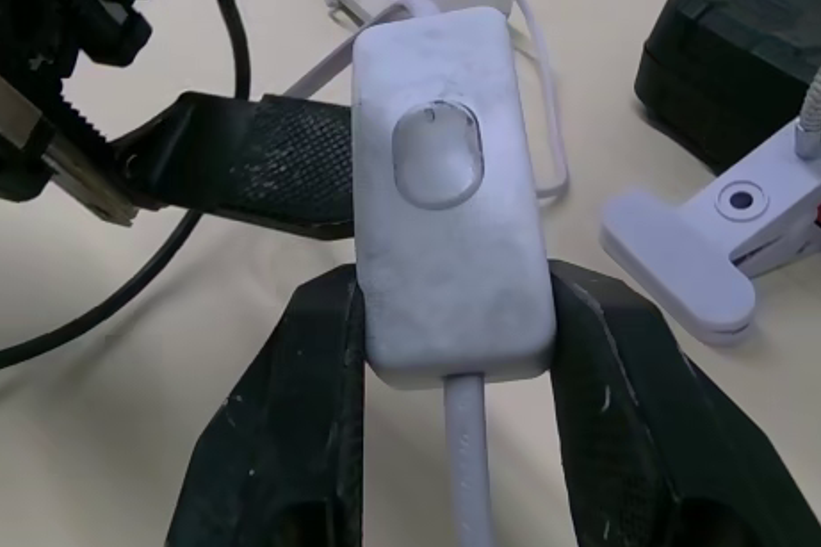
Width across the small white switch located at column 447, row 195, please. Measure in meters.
0.012 m wide.
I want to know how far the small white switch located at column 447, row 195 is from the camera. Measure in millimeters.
Its depth is about 94 mm.
